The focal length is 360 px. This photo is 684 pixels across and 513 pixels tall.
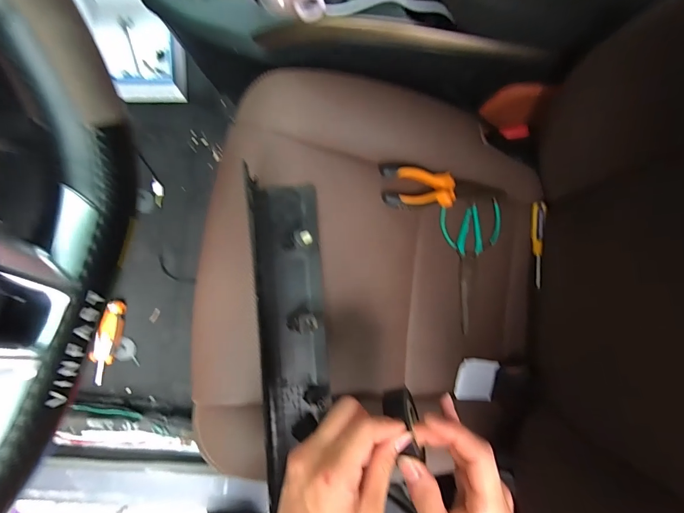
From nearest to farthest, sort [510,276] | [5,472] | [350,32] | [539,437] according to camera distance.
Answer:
[5,472]
[350,32]
[539,437]
[510,276]

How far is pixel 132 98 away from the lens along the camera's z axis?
0.61 m

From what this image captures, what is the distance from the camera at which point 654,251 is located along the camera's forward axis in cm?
35.3

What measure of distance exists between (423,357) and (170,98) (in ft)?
2.00

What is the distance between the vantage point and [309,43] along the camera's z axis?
1.353ft

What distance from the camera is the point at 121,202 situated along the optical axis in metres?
0.20

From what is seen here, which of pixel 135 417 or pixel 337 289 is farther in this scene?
pixel 135 417

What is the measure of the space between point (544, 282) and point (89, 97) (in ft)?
1.80

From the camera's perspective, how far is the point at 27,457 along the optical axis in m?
0.17

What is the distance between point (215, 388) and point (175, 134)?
542 mm

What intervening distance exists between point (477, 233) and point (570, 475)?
1.014 feet

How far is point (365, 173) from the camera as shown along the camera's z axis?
0.46 meters

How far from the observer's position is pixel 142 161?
27.90 inches

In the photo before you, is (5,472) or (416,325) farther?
(416,325)

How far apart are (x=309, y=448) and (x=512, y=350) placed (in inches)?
16.55

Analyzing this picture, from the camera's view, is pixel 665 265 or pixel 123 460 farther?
pixel 123 460

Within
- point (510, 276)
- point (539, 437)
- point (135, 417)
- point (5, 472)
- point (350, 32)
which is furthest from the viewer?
point (135, 417)

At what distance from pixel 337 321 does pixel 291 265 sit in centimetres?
8.8

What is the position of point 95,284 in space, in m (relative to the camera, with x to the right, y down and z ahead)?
(-0.132, 0.015, 0.190)

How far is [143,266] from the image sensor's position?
2.321 feet

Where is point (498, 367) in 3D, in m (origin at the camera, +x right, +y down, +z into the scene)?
(0.234, 0.167, 0.533)

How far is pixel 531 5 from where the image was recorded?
0.38m

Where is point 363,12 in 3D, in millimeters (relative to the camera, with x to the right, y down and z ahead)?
(24, -265, 388)
